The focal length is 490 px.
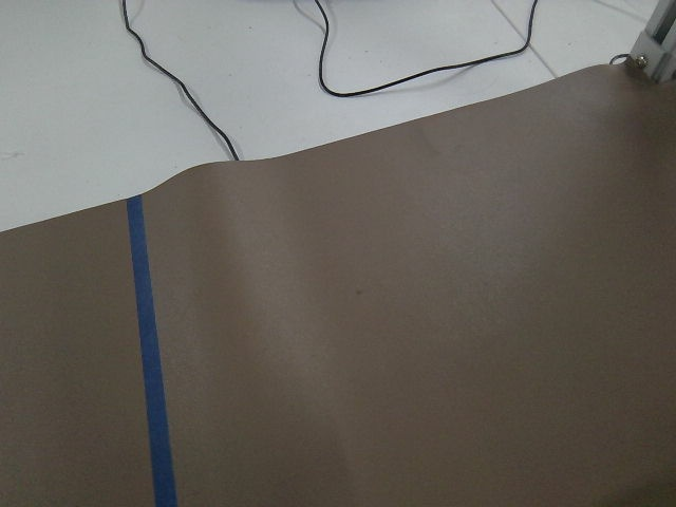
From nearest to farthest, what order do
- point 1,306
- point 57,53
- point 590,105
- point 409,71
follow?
point 1,306 < point 590,105 < point 409,71 < point 57,53

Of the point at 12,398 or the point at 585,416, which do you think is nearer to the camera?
the point at 585,416

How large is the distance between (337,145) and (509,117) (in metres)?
0.12

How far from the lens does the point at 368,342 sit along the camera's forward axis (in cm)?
26.4

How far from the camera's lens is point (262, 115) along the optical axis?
51.0 centimetres

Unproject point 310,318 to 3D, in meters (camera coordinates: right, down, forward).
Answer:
(-0.016, 0.035, 0.273)

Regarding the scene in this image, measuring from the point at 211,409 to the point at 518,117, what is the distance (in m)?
0.27

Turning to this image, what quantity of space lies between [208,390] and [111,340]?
0.07m

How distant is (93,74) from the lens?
561 millimetres

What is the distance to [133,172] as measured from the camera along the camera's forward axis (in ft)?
1.57

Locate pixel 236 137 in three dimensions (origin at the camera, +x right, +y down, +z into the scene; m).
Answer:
(-0.103, -0.120, 0.495)

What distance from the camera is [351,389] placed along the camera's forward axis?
0.825 feet

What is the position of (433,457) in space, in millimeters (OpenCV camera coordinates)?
(45, 95, 232)

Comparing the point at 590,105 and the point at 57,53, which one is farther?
the point at 57,53

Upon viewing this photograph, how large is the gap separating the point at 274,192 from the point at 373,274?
3.49 inches

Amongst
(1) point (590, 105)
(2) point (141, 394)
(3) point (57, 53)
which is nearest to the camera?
(2) point (141, 394)

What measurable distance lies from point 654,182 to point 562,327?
12.4cm

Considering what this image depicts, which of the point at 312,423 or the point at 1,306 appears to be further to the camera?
the point at 1,306

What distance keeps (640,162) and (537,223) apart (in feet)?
0.28

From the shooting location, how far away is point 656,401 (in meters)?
0.24

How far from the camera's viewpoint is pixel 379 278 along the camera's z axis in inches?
11.17

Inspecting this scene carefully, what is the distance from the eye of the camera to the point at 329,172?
1.075 feet

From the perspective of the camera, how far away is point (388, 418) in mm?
242
